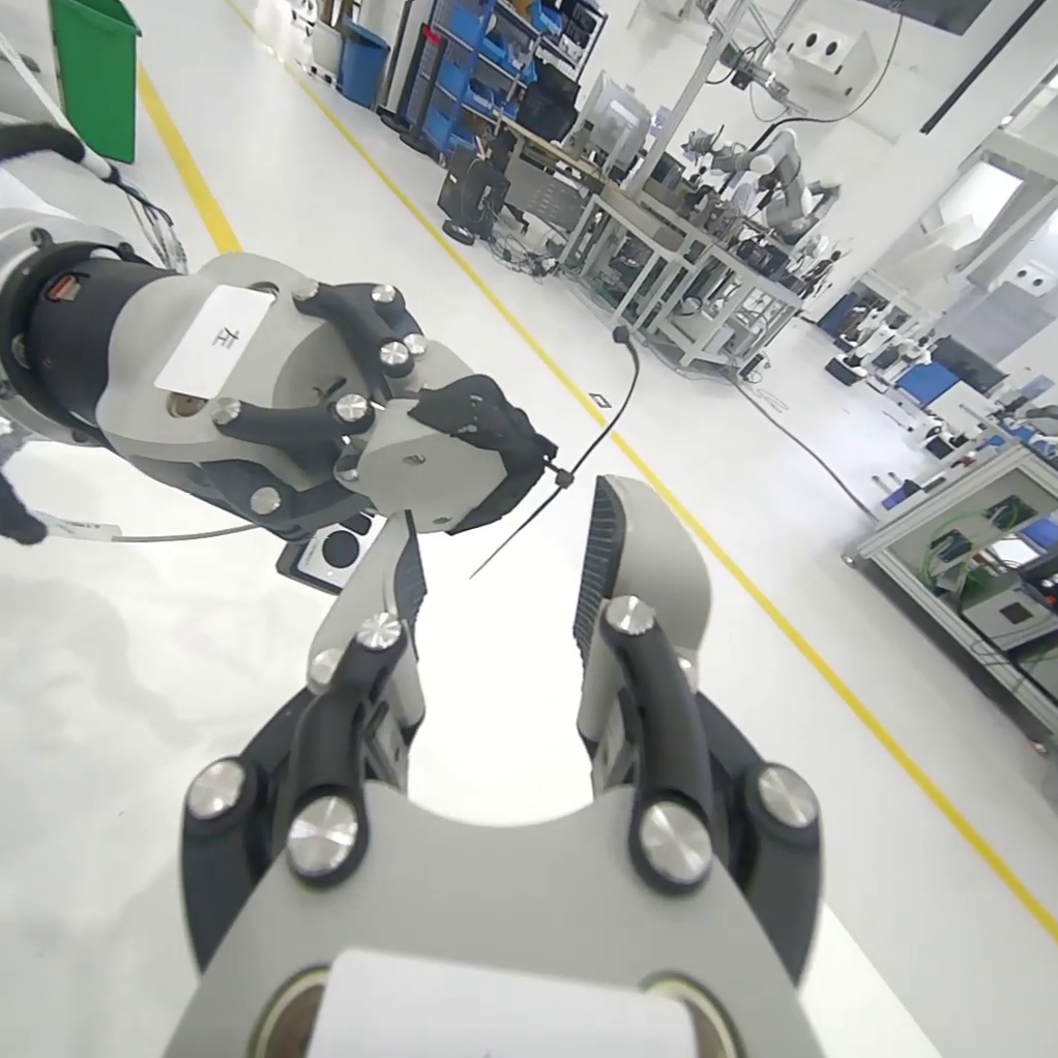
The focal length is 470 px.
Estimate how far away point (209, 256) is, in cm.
179.3
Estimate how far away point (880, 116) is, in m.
4.568
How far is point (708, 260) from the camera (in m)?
3.552
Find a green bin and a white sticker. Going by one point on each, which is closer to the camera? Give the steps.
Green bin: pixel (96, 35), depth ≈ 161.6 cm
White sticker: pixel (401, 1023), depth ≈ 4.3 cm
Depths: 4.3 < 161.6
Answer: white sticker
